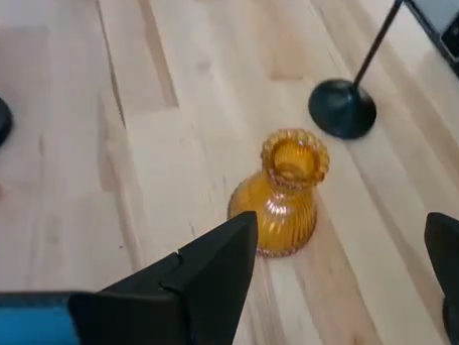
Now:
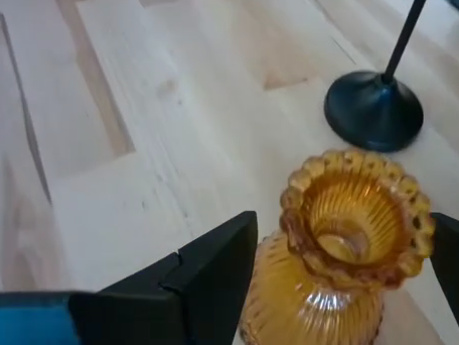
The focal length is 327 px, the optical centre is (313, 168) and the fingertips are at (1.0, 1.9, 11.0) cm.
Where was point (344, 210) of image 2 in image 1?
[294, 160]
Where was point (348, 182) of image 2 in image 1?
[296, 145]
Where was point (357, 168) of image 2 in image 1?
[301, 139]
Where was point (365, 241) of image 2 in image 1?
[301, 173]
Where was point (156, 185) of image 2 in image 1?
[189, 131]
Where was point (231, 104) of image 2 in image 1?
[245, 86]
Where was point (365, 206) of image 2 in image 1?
[305, 160]
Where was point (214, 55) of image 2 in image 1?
[239, 48]
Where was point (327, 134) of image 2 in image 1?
[307, 119]
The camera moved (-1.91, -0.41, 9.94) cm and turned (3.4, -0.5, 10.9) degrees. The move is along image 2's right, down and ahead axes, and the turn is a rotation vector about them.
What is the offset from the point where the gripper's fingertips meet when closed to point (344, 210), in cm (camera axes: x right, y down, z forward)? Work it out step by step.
In image 1: (294, 160)
Lens distortion: small
Without the rotation = (294, 160) rotated by (-3.4, 0.5, -10.9) degrees = (298, 183)
Disparity in x = 298 - 344 = -46 px
Pixels from centre = 298 - 313 = -15 px
Depth = (focal length · move right - pixels from centre · move ahead) / disparity = (327 · (-1.91) - (-15) · 9.94) / (-46) = (-624.57 - (-149.1)) / (-46) = -475.47 / (-46) = 10.3 cm
Right of the camera = (x - centre x) · depth / focal length = (344 - 313) · 10.3 / 327 = 1.0 cm
Down from the camera = (y - centre y) · depth / focal length = (210 - 168) · 10.3 / 327 = 1.3 cm
Offset = (right, down, depth) - fingertips = (1.0, 1.3, 10.3) - (1.0, 1.9, 11.0) = (0.0, -0.6, -0.7) cm
Would closing now pinch that exact spot? yes
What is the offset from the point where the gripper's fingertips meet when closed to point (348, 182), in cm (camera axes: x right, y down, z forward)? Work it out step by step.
In image 1: (296, 145)
Lens distortion: small
Without the rotation = (296, 145) rotated by (-3.4, 0.5, -10.9) degrees = (297, 168)
Disparity in x = 297 - 348 = -51 px
Pixels from centre = 297 - 313 = -16 px
Depth = (focal length · move right - pixels from centre · move ahead) / disparity = (327 · (-1.91) - (-16) · 9.94) / (-51) = (-624.57 - (-159.04)) / (-51) = -465.53 / (-51) = 9.1 cm
Right of the camera = (x - centre x) · depth / focal length = (348 - 313) · 9.1 / 327 = 1.0 cm
Down from the camera = (y - centre y) · depth / focal length = (182 - 168) · 9.1 / 327 = 0.4 cm
Offset = (right, down, depth) - fingertips = (1.0, 0.4, 9.1) - (1.0, 1.9, 11.0) = (0.0, -1.5, -1.9) cm
Would closing now pinch that exact spot? no
